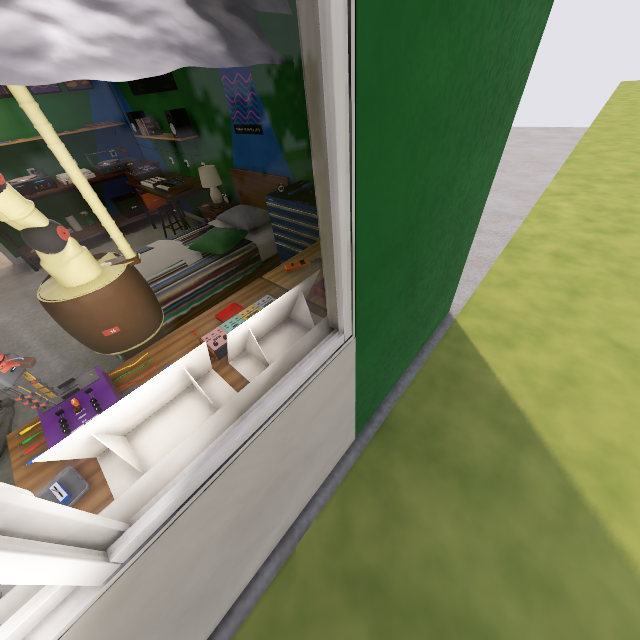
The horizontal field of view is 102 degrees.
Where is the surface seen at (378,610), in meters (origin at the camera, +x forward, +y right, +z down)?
(1.101, 0.250, 1.240)

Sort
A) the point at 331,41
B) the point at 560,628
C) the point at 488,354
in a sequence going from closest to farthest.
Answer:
the point at 331,41
the point at 560,628
the point at 488,354

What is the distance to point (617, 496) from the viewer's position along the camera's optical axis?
129.9 cm

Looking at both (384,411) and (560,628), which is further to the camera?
(384,411)

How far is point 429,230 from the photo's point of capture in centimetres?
111.2

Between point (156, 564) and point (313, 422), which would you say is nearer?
point (156, 564)

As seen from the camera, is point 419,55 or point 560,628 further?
point 560,628

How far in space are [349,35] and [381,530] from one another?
1776mm

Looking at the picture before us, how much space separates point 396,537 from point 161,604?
1021mm

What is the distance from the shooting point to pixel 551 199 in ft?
12.615

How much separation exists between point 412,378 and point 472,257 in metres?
1.892

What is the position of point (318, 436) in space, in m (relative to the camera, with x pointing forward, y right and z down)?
(1.113, -0.006, 0.503)

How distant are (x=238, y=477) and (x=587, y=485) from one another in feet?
5.839

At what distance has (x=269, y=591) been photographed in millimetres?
1172

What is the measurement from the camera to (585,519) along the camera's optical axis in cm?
124.8

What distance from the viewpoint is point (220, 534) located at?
808 mm

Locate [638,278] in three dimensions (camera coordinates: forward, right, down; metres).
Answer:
(2.436, 3.006, -0.392)

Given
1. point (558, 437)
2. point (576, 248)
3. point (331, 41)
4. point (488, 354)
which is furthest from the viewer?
point (576, 248)

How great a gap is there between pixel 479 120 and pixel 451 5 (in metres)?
0.540

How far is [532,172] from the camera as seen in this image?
4769 millimetres

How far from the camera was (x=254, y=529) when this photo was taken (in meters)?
0.998

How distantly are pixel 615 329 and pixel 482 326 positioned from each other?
3.175ft

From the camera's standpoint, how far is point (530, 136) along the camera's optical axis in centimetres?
668.5
